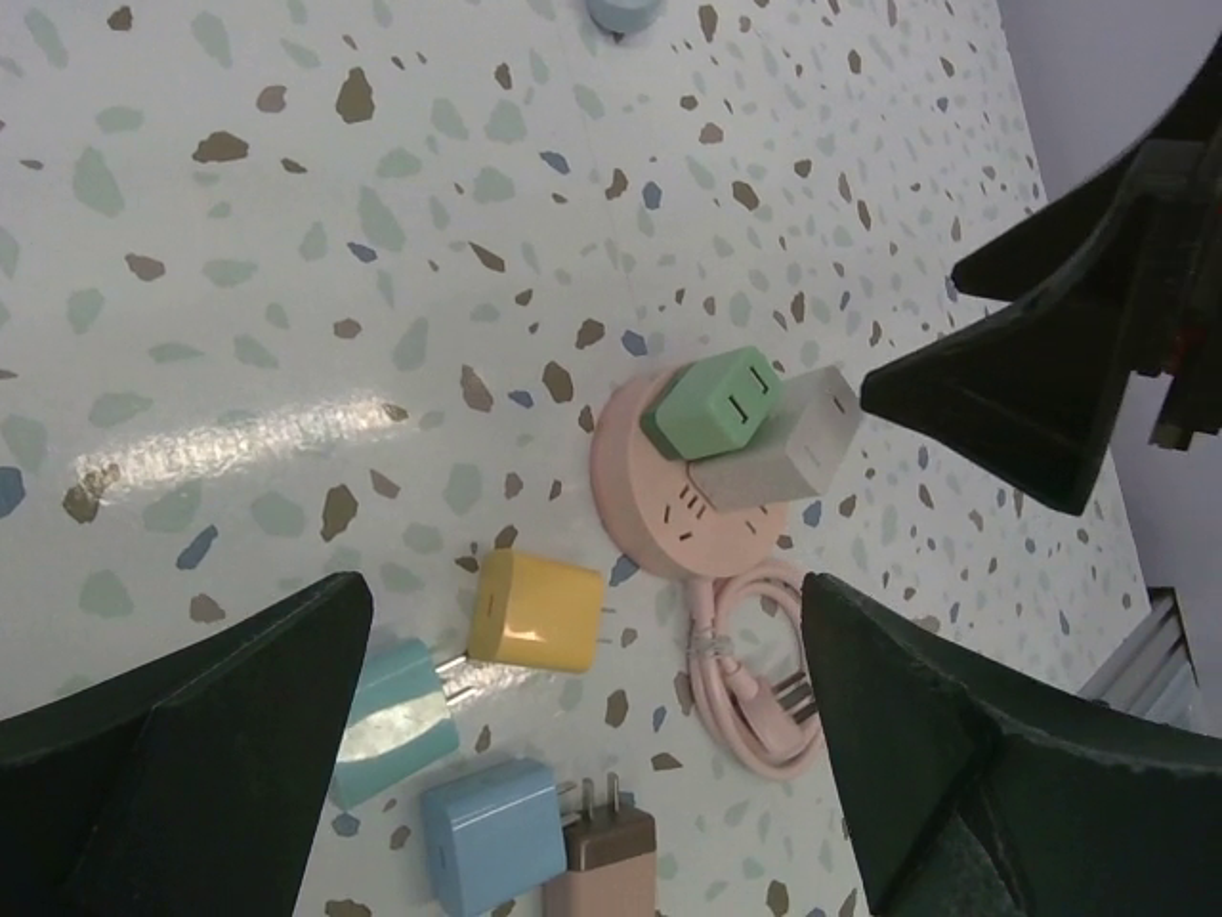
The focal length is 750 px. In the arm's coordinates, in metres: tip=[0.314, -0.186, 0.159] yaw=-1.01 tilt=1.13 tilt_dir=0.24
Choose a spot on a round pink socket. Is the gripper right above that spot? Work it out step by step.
Round pink socket: at (659, 520)
Going straight down, the gripper lands at: (363, 596)
Gap right in the image ≈ 0.114 m
Gap up in the image ≈ 0.033 m
Image right, in the arm's axes = (cos(yaw), sin(yaw)) = (cos(-1.01), sin(-1.01)) = (0.532, -0.847)
Image up, in the arm's axes = (-sin(yaw), cos(yaw)) = (0.847, 0.532)
Move = gap right * image right + gap up * image up = 0.114 * (0.532, -0.847) + 0.033 * (0.847, 0.532) = (0.089, -0.079) m
New position = tip + move = (0.314, -0.186) + (0.089, -0.079) = (0.403, -0.265) m
Distance to move = sqrt(0.089^2 + (-0.079)^2) = 0.119 m
Lined up (within 0.02 m)? 0.119 >= 0.02, so no
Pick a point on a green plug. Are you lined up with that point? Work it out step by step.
Green plug: at (707, 415)
Going straight down, the gripper lands at: (363, 596)
Gap right in the image ≈ 0.105 m
Gap up in the image ≈ 0.069 m
Image right, in the arm's axes = (cos(yaw), sin(yaw)) = (cos(-1.01), sin(-1.01)) = (0.532, -0.847)
Image up, in the arm's axes = (-sin(yaw), cos(yaw)) = (0.847, 0.532)
Move = gap right * image right + gap up * image up = 0.105 * (0.532, -0.847) + 0.069 * (0.847, 0.532) = (0.114, -0.052) m
New position = tip + move = (0.314, -0.186) + (0.114, -0.052) = (0.428, -0.238) m
Distance to move = sqrt(0.114^2 + (-0.052)^2) = 0.125 m
Lined up (within 0.02 m)? 0.125 >= 0.02, so no
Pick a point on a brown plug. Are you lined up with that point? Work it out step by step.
Brown plug: at (608, 879)
Going straight down, the gripper lands at: (363, 596)
Gap right in the image ≈ 0.091 m
Gap up in the image ≈ -0.105 m
Image right, in the arm's axes = (cos(yaw), sin(yaw)) = (cos(-1.01), sin(-1.01)) = (0.532, -0.847)
Image up, in the arm's axes = (-sin(yaw), cos(yaw)) = (0.847, 0.532)
Move = gap right * image right + gap up * image up = 0.091 * (0.532, -0.847) + (-0.105) * (0.847, 0.532) = (-0.041, -0.133) m
New position = tip + move = (0.314, -0.186) + (-0.041, -0.133) = (0.273, -0.319) m
Distance to move = sqrt((-0.041)^2 + (-0.133)^2) = 0.139 m
Lined up (within 0.02 m)? 0.139 >= 0.02, so no
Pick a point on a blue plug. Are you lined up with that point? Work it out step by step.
Blue plug: at (493, 839)
Going straight down, the gripper lands at: (363, 596)
Gap right in the image ≈ 0.042 m
Gap up in the image ≈ -0.083 m
Image right, in the arm's axes = (cos(yaw), sin(yaw)) = (cos(-1.01), sin(-1.01)) = (0.532, -0.847)
Image up, in the arm's axes = (-sin(yaw), cos(yaw)) = (0.847, 0.532)
Move = gap right * image right + gap up * image up = 0.042 * (0.532, -0.847) + (-0.083) * (0.847, 0.532) = (-0.048, -0.080) m
New position = tip + move = (0.314, -0.186) + (-0.048, -0.080) = (0.266, -0.266) m
Distance to move = sqrt((-0.048)^2 + (-0.080)^2) = 0.093 m
Lined up (within 0.02 m)? 0.093 >= 0.02, so no
